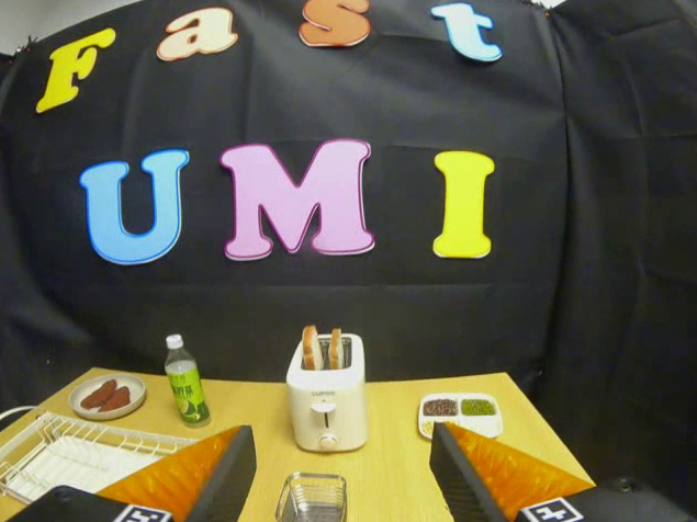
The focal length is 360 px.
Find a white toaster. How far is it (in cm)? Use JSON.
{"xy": [323, 394], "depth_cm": 51.3}
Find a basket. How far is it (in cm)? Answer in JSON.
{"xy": [69, 451], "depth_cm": 45.7}
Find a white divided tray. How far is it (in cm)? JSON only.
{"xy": [484, 423], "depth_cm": 57.9}
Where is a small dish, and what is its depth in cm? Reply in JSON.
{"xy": [128, 379], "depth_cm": 76.1}
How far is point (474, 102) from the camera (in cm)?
75.7
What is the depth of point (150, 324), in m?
0.854
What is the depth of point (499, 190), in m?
0.814
